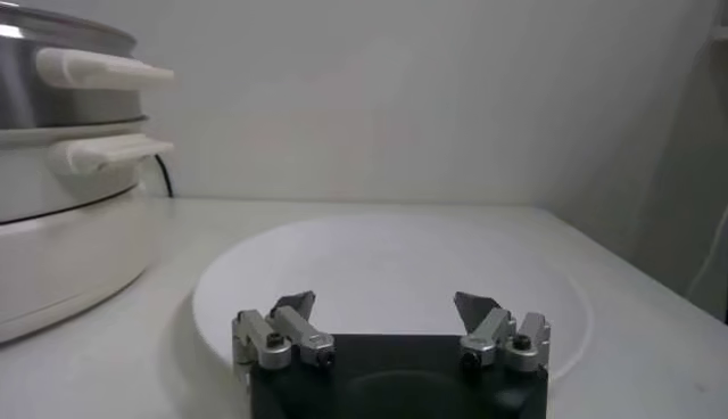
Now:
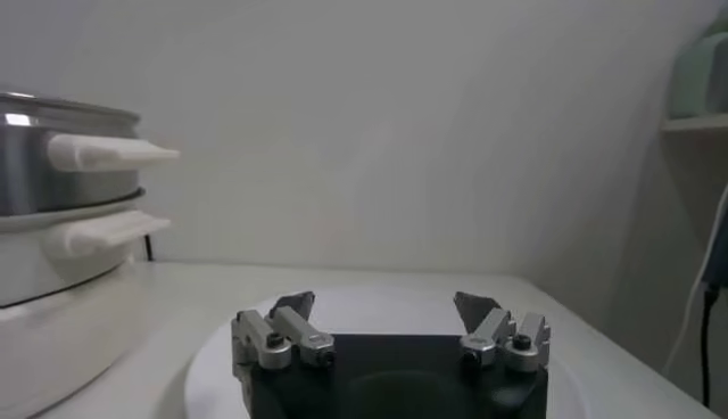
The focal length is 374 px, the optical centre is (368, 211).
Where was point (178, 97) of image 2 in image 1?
[181, 27]
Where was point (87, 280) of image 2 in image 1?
[98, 200]
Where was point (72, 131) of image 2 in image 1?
[62, 46]
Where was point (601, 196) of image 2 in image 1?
[631, 120]
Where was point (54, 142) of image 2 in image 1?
[41, 55]
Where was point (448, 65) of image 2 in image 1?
out of view
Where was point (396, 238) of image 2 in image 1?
[410, 170]
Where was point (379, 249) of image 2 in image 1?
[393, 182]
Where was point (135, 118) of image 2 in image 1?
[130, 40]
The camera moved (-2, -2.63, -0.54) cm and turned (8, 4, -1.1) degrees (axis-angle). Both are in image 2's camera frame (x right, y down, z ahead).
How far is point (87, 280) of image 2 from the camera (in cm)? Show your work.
In image 1: (98, 200)
Lens distortion: small
Without the rotation = (98, 200) rotated by (-8, -4, 1.1) degrees = (54, 247)
Disparity in x = 54 - 87 = -33 px
Pixels from centre = 54 - 368 = -314 px
Depth = (focal length * move right - pixels from centre * move ahead) / disparity = (374 * (-2) - (-314) * (-0.54)) / (-33) = (-748 - 169.56) / (-33) = -917.56 / (-33) = 27.8 cm
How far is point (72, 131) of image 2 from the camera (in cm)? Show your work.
In image 1: (62, 46)
Lens distortion: small
Without the rotation = (62, 46) rotated by (-8, -4, 1.1) degrees = (37, 91)
Disparity in y = 91 - 131 = -40 px
Pixels from centre = 91 - 211 = -120 px
Depth = (focal length * move down - pixels from centre * move ahead) / disparity = (374 * (-2.63) - (-120) * (-0.54)) / (-40) = (-983.62 - 64.8) / (-40) = -1048.42 / (-40) = 26.2 cm
